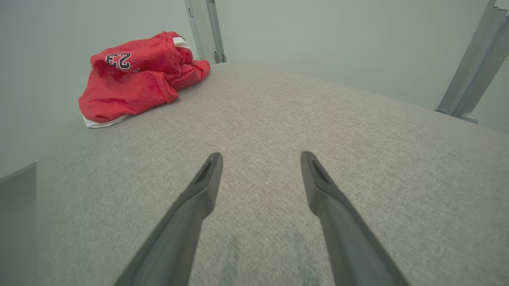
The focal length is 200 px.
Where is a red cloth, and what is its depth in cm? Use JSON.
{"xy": [145, 68], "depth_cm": 31.8}
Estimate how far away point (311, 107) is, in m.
0.28
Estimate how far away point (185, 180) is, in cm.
20.6
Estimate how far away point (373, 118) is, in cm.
25.2
